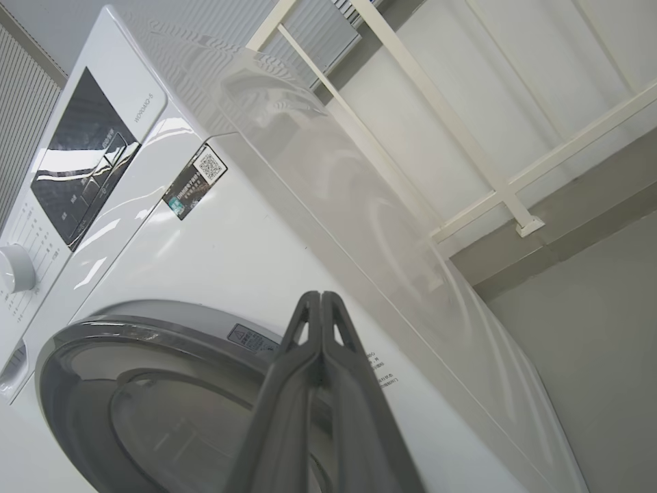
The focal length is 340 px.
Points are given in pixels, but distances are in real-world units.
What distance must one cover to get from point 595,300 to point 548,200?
1.307ft

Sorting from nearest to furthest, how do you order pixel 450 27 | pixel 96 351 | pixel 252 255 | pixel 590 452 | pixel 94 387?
pixel 252 255 → pixel 96 351 → pixel 94 387 → pixel 590 452 → pixel 450 27

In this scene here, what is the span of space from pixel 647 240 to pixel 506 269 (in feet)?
0.994

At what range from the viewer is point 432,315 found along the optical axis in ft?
1.240

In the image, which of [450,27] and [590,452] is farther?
[450,27]

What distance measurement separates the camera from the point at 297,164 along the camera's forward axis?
1.105 feet

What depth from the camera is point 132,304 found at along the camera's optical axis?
1.012 feet

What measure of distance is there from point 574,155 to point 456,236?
14.64 inches

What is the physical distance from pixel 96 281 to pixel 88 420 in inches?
8.53

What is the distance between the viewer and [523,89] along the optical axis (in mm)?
897

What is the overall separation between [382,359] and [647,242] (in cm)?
85.7

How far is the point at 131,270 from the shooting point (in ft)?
0.975

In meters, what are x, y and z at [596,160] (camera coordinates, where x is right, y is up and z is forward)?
(0.774, 0.249, 0.991)

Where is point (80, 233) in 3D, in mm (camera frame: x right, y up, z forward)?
(-239, 12, 309)

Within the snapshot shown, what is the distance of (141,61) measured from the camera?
0.241m

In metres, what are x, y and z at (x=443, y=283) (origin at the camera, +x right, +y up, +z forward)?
(0.169, -0.055, 0.509)

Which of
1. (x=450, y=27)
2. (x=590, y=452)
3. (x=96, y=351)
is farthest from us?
(x=450, y=27)

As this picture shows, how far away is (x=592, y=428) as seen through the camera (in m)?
0.569

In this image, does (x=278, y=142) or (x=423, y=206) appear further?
(x=423, y=206)

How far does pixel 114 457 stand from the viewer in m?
0.433

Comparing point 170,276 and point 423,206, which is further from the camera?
point 423,206

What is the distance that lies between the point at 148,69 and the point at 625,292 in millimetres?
928

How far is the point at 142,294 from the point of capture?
11.73 inches
